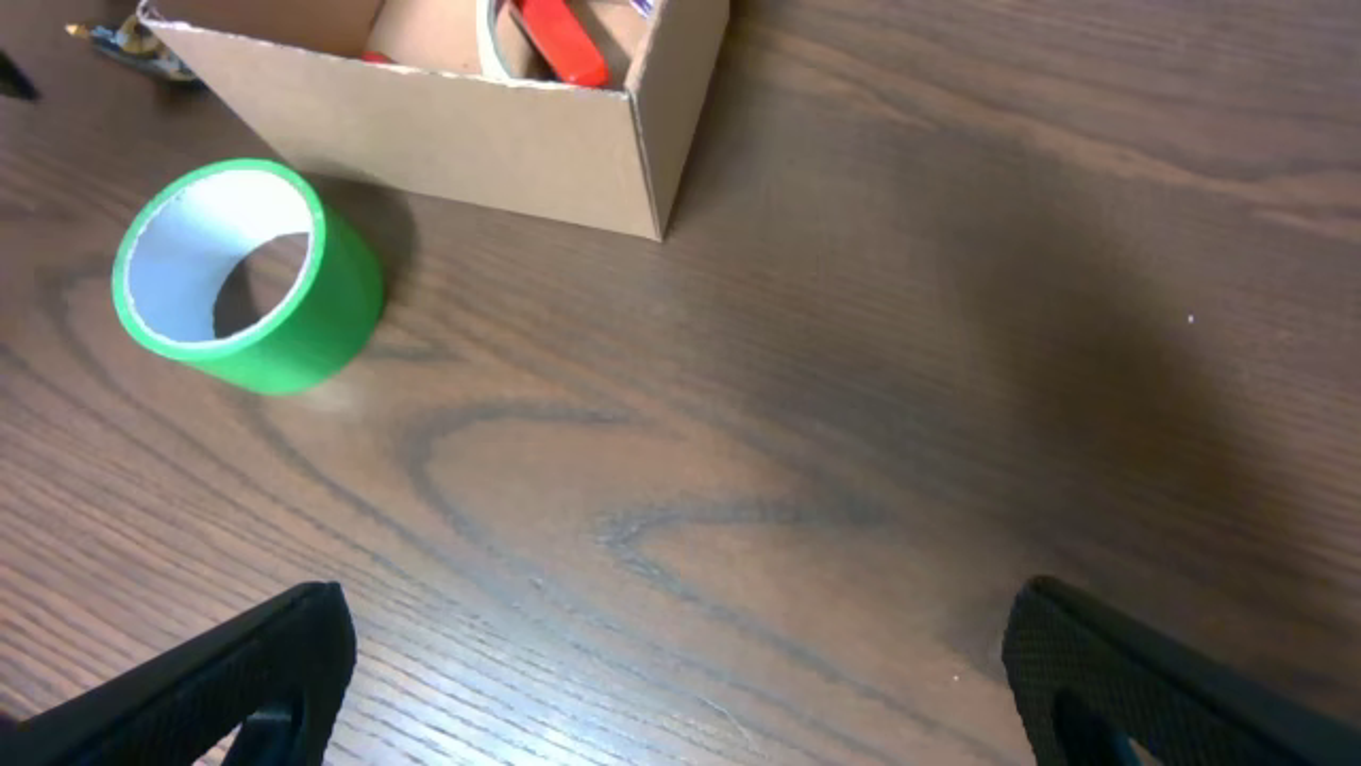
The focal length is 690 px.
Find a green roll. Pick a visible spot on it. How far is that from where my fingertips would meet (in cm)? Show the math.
Where the fingertips would meet: at (672, 633), depth ≈ 9.5 cm
Green roll: at (243, 203), depth ≈ 30.3 cm
Ahead = object depth − fingertip depth = 30.3 − 9.5 = 20.8 cm
Right of the fingertips ≈ -19.0 cm
Down from the fingertips ≈ -11.3 cm
Total distance = √(ahead² + right² + down²) = √(20.8² + (-19.0)² + (-11.3)²) = 30.4 cm
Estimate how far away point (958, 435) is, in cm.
27.8
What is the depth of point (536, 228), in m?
0.321
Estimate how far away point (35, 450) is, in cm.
30.7
